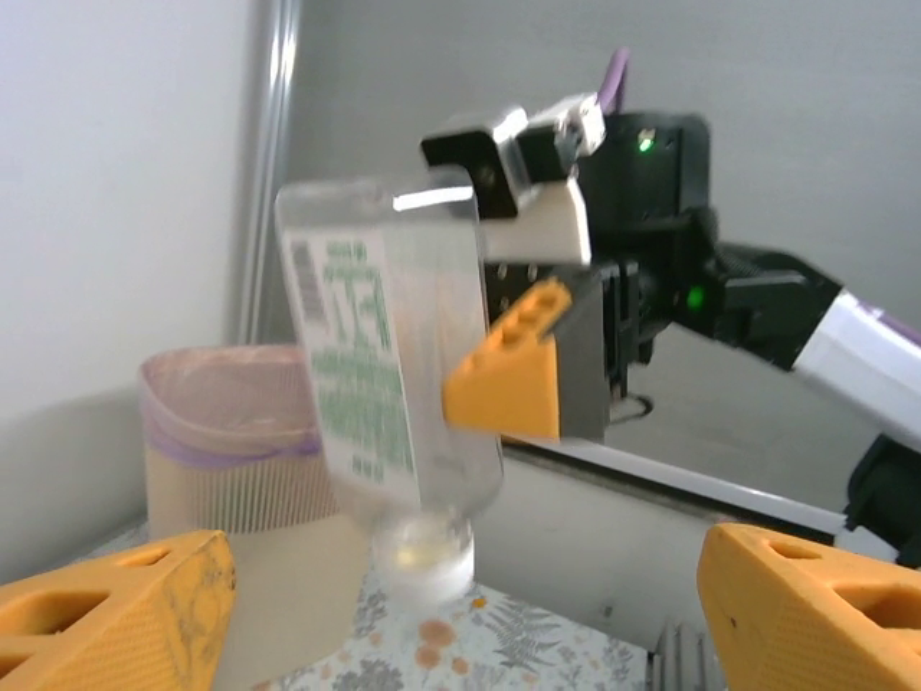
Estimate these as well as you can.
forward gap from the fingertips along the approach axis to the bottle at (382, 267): 8.9 cm
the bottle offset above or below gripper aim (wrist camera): Up: 2.2 cm
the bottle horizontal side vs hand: Left
